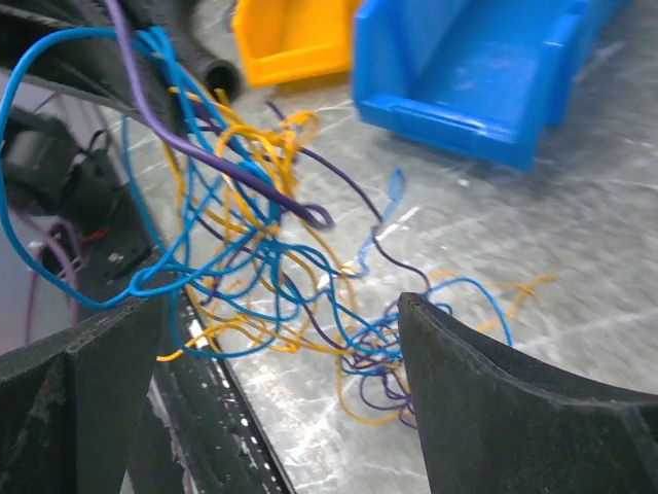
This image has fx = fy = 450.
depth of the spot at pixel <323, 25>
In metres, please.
About 0.518m.
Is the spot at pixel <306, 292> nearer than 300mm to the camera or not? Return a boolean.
False
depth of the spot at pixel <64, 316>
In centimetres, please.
I'd say 47.5cm.
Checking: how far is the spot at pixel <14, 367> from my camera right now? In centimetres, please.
Somewhere near 7.7cm.
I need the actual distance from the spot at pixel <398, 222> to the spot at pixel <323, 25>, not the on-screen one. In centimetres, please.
Straight line: 27.9cm.
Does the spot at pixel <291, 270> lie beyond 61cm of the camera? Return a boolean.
False
